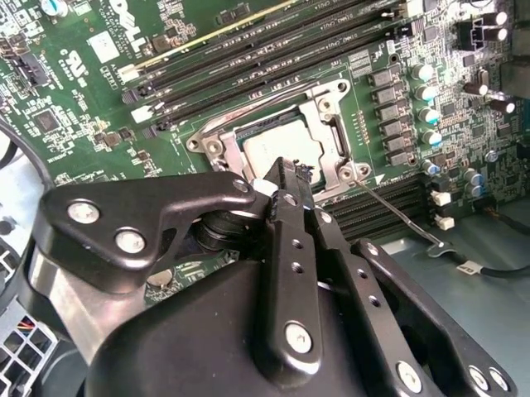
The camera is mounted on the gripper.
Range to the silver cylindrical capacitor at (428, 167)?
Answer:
20.6 cm
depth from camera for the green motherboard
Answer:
18.6 cm
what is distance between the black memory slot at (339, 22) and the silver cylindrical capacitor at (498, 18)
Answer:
8.0 cm
